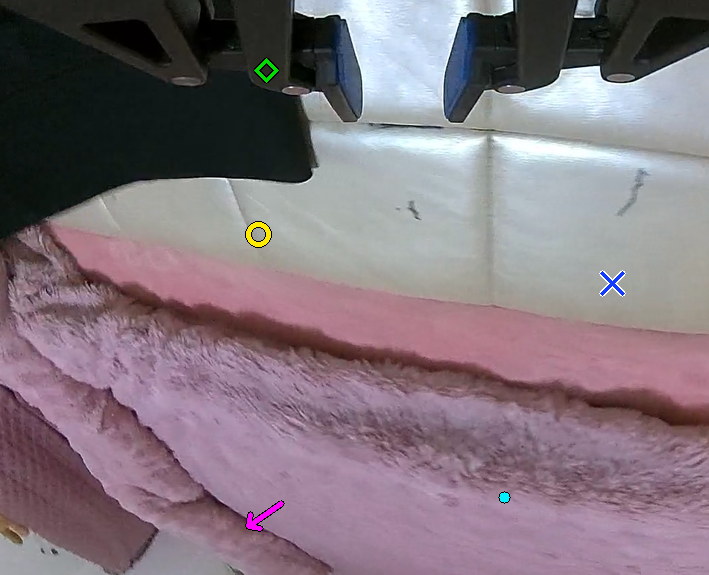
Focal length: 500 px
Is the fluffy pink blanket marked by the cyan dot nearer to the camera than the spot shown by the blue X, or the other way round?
the spot shown by the blue X
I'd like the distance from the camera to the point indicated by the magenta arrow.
about 55.1 inches
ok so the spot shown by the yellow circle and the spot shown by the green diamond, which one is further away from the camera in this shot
the spot shown by the yellow circle
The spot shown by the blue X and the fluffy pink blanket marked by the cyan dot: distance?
about 8.0 inches
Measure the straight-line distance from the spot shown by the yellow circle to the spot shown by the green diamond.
about 12.8 inches
